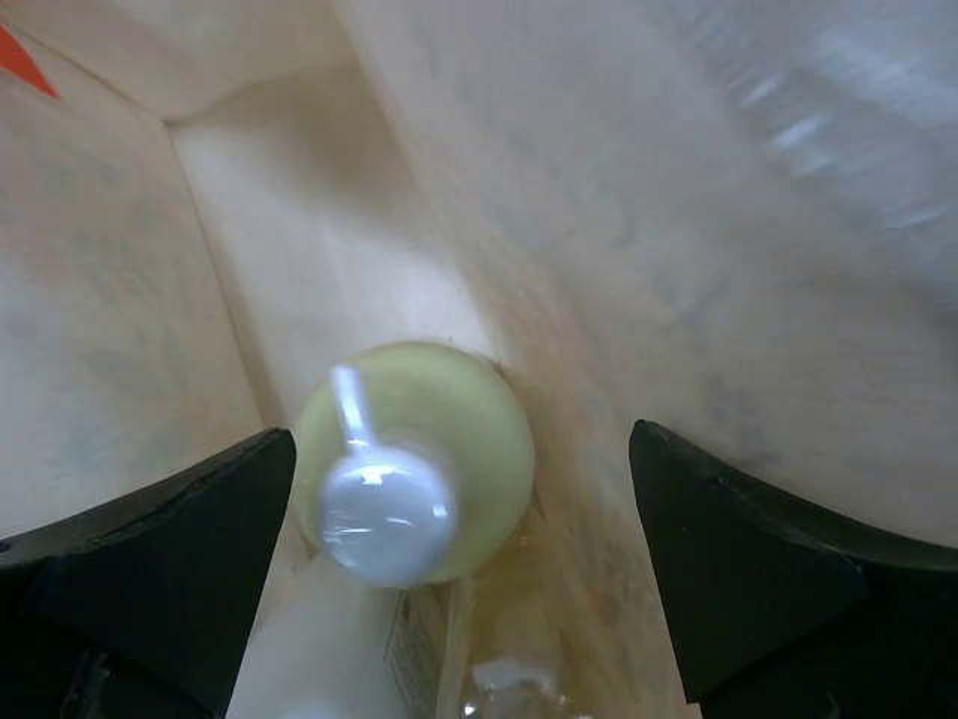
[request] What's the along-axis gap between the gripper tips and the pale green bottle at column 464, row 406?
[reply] Around 2.0 centimetres.
